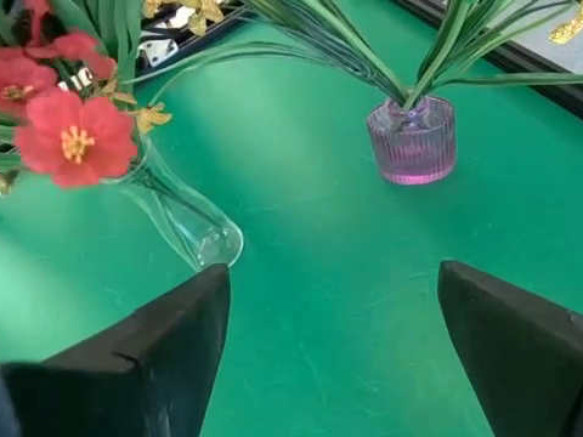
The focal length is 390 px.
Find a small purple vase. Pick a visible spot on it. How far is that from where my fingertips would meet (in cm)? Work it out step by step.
Where the fingertips would meet: pixel (331, 282), depth: about 10.9 cm
Small purple vase: pixel (412, 135), depth: about 31.3 cm
Ahead = object depth - fingertip depth = 31.3 - 10.9 = 20.4 cm
Right of the fingertips: about 8.5 cm
Down from the fingertips: about -8.3 cm
Straight-line distance = sqrt(ahead^2 + right^2 + down^2) = sqrt(20.4^2 + 8.5^2 + (-8.3)^2) = 23.6 cm
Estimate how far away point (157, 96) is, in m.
0.617
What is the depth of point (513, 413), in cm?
7.5
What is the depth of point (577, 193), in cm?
30.3
